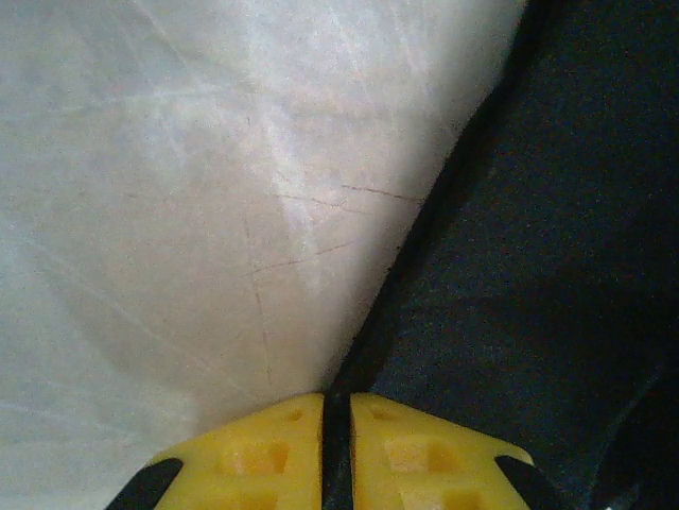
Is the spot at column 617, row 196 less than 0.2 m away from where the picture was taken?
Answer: yes
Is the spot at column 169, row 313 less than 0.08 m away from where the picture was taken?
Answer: yes
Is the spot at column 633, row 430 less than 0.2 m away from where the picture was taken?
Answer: yes
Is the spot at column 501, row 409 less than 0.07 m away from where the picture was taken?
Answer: no
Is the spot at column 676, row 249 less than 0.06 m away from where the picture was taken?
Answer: no
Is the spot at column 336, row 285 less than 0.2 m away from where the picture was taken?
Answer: yes
